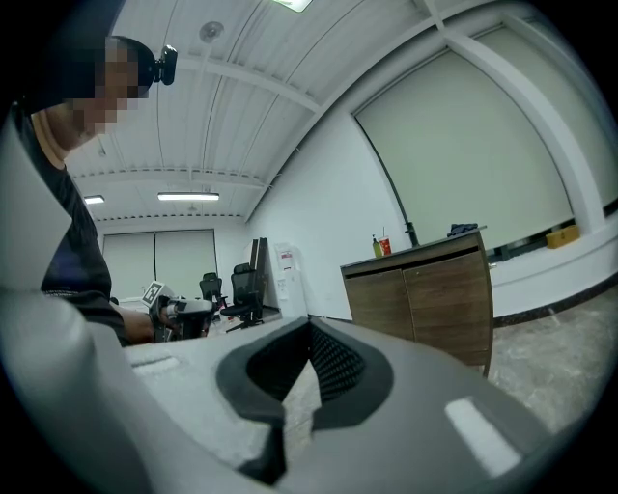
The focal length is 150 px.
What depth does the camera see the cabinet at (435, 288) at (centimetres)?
Around 55.8 cm.
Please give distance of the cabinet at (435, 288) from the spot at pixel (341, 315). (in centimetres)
Around 145.6 cm, point to point.
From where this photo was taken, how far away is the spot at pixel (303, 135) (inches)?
The spot at pixel (303, 135) sits about 84.4 in away.
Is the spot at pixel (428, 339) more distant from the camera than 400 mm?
yes
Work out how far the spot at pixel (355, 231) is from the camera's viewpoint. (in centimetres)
It's 165.0 cm away.
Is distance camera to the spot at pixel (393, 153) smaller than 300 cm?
yes
